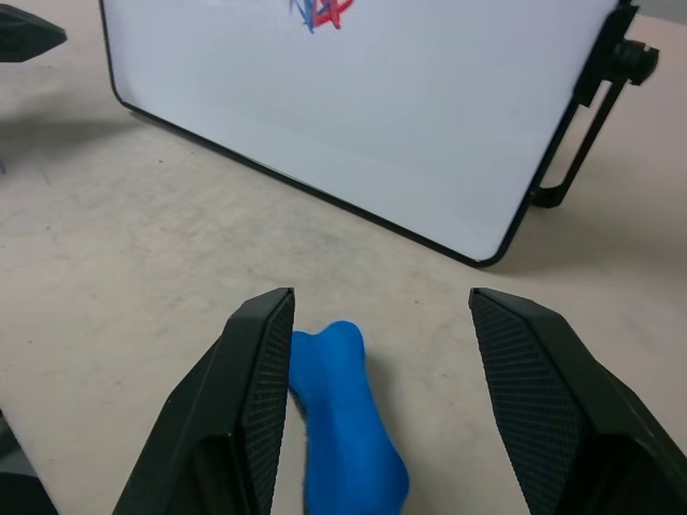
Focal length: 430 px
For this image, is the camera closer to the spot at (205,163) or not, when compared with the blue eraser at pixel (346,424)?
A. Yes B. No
B
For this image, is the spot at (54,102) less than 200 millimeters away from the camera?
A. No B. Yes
A
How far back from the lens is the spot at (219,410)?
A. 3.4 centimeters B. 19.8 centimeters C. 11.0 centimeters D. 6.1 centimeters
D
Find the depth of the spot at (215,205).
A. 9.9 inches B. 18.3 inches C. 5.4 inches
A
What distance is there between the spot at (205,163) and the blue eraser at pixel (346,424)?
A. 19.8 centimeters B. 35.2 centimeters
A
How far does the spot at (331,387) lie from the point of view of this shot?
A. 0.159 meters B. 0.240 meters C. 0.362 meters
A
